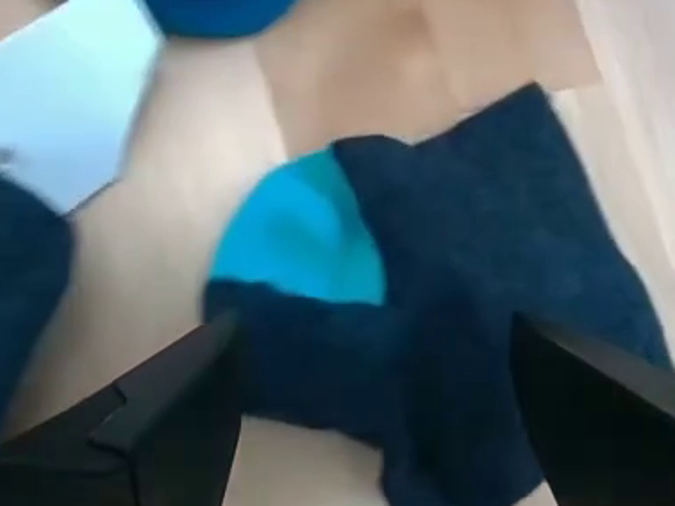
Is the garment at (384, 371) aligned with the gripper's forward direction to within 30 millimetres? Answer yes or no. Yes
Work out the camera-relative left/right, up/down and forward/back move that takes the bright blue cloth at (297, 245) to the spot where the garment at (384, 371) is. Roughly is fine. Right by 21 millimetres / down by 29 millimetres / back by 4 millimetres
